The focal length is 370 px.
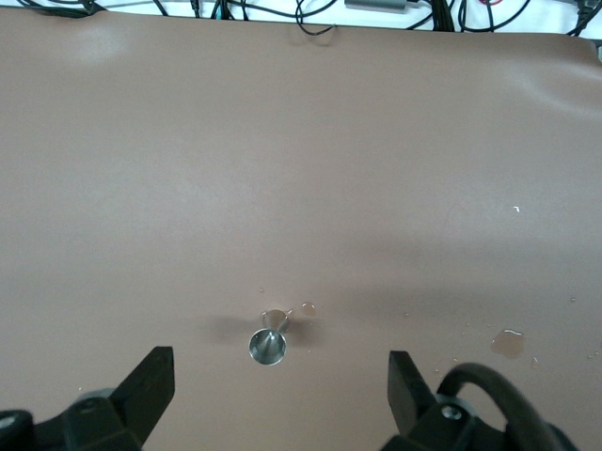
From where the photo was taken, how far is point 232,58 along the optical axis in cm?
57.1

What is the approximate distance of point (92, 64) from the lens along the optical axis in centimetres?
57.2

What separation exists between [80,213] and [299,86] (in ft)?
1.32

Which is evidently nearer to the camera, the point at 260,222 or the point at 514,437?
the point at 514,437

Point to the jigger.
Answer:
(268, 345)

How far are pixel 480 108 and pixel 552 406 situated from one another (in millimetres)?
493

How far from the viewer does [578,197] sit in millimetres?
574

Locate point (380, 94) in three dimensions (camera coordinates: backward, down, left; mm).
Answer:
(-571, -213, -120)

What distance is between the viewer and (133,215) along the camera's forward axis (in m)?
0.58

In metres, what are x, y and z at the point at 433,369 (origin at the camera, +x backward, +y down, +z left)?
(-0.583, 0.225, -0.208)

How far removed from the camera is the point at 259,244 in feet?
1.90

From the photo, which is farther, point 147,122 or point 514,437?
point 147,122

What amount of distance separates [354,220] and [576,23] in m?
0.46

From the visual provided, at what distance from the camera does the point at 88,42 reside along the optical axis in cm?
57.1

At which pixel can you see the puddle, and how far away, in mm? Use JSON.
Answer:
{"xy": [508, 343], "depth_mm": 581}

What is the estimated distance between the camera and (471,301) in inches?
22.81

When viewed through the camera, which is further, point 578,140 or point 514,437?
point 578,140

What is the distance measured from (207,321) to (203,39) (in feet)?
1.47

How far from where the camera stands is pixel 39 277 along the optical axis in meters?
0.58
